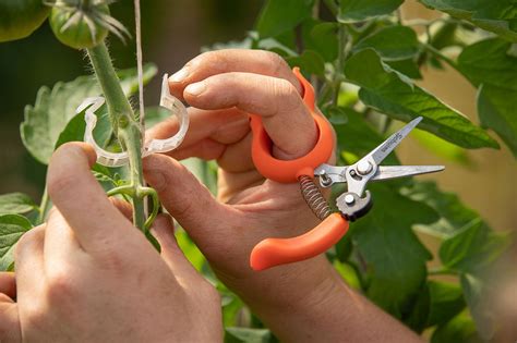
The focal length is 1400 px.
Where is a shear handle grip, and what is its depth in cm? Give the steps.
Position in the image: (298, 163)
Opposite edges: (267, 178), (313, 88)
Size in the image = √((313 - 267)² + (178 - 88)²) = 101 px
True size ≈ 5.8 cm
Depth = focal length · true size / size in the image = 1400 · 5.8 / 101 = 80.4 cm
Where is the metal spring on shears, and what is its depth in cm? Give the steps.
Position in the image: (314, 197)
Opposite edges: (301, 175), (326, 217)
Size in the image = √((326 - 301)² + (217 - 175)²) = 49 px
True size ≈ 2.6 cm
Depth = focal length · true size / size in the image = 1400 · 2.6 / 49 = 74.3 cm
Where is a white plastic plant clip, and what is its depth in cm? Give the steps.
Position in the image: (152, 144)
Opposite edges: (84, 136), (188, 120)
Size in the image = √((188 - 84)² + (136 - 120)²) = 105 px
True size ≈ 5.7 cm
Depth = focal length · true size / size in the image = 1400 · 5.7 / 105 = 76.0 cm
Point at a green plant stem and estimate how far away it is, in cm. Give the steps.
Position in the image: (122, 125)
Opposite edges: (100, 45), (144, 230)
Size in the image = √((144 - 100)² + (230 - 45)²) = 190 px
True size ≈ 9.6 cm
Depth = focal length · true size / size in the image = 1400 · 9.6 / 190 = 70.7 cm
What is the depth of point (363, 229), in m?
0.96
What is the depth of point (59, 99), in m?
0.97
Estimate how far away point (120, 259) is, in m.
0.68
